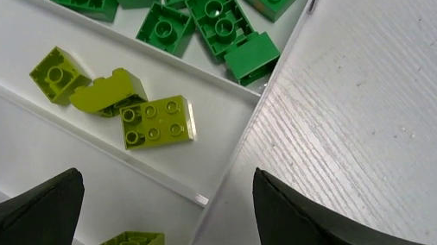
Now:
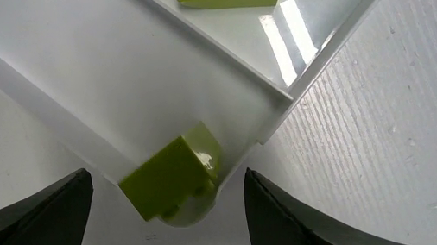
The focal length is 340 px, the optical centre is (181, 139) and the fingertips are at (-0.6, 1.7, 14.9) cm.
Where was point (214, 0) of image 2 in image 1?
[148, 145]
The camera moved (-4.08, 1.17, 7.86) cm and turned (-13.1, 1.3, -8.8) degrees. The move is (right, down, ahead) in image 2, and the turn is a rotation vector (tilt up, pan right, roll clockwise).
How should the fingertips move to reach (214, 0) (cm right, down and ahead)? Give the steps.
In image 1: (148, 145)
Lens distortion: small
With the camera's turn undone = (148, 145) rotated by (13.1, -1.3, 8.8) degrees = (145, 60)
Parallax in x = 145 - 214 = -69 px
Pixels from centre = 145 - 181 = -36 px
Depth = (focal length × move right - pixels from centre × move ahead) / parallax = (340 × (-4.08) - (-36) × 7.86) / (-69) = (-1387.2 - (-282.96)) / (-69) = -1104.24 / (-69) = 16.0 cm
Right of the camera = (x - centre x) × depth / focal length = (214 - 181) × 16.0 / 340 = 1.6 cm
Down from the camera = (y - centre y) × depth / focal length = (0 - 139) × 16.0 / 340 = -6.5 cm
Offset = (right, down, depth) - fingertips = (1.6, -6.5, 16.0) - (-0.6, 1.7, 14.9) = (2.2, -8.2, 1.1) cm
Between the fingers? no
